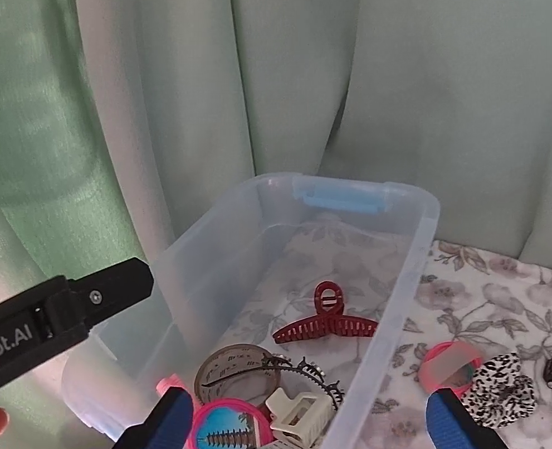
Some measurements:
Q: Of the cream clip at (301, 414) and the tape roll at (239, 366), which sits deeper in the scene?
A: the tape roll
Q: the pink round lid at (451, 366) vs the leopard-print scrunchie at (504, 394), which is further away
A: the pink round lid
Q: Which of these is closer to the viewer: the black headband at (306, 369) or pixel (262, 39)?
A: the black headband at (306, 369)
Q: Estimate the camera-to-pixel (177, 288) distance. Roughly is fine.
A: 30 cm
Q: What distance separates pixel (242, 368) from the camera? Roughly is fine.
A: 29 cm
